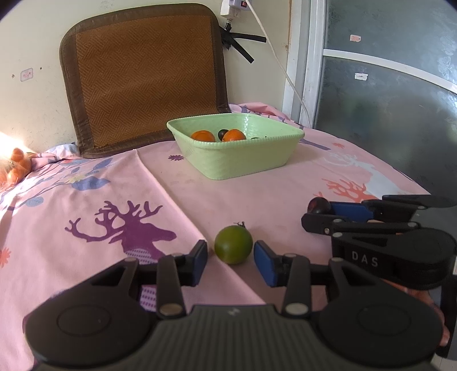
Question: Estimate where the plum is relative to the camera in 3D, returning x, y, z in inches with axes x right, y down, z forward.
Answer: 3.3, 0.3, 7.7

